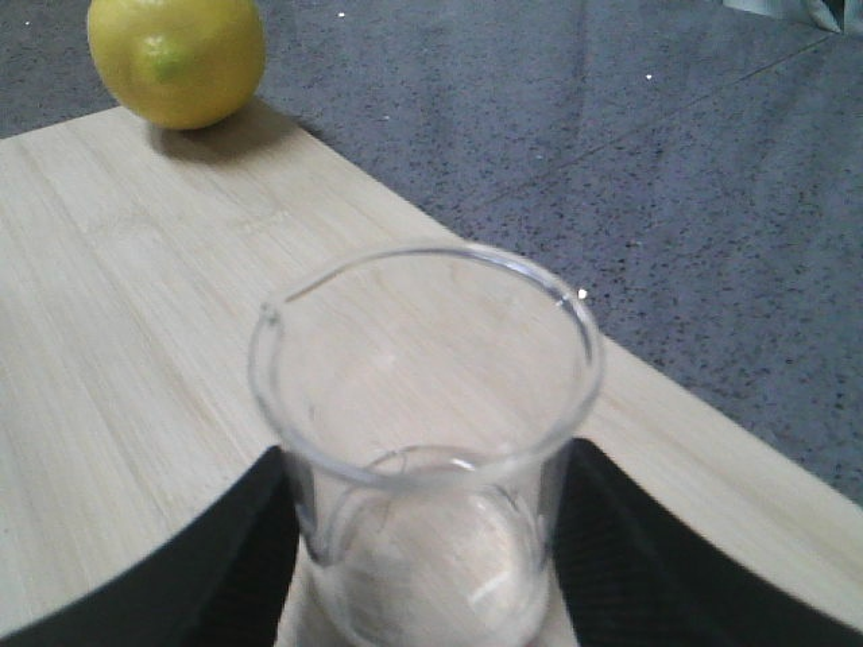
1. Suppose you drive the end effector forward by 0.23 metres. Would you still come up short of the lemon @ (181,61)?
no
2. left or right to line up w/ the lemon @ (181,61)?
left
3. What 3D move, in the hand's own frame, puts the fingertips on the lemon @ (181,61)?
left: 0.089 metres, up: 0.070 metres and forward: 0.156 metres
